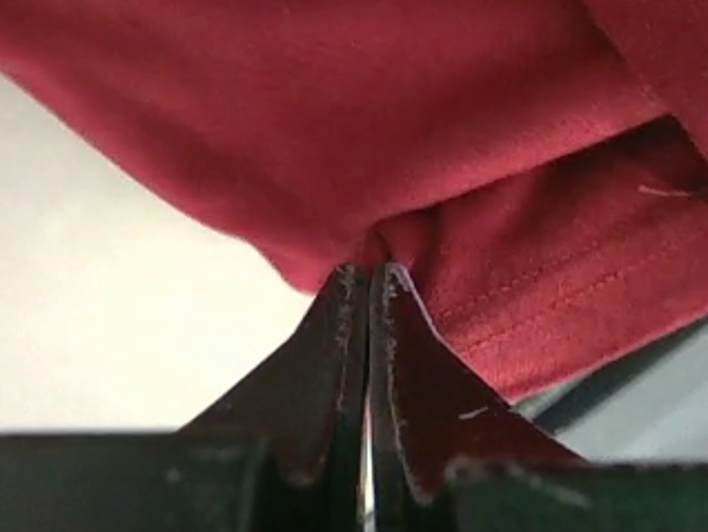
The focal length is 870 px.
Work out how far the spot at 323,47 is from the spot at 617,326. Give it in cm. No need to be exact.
7 cm
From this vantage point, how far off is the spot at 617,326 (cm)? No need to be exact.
16 cm
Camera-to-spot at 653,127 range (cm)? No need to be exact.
16 cm
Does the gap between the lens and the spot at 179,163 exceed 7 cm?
Yes
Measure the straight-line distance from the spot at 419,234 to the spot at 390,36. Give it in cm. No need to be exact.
4 cm
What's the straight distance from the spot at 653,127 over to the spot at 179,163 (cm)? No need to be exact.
9 cm
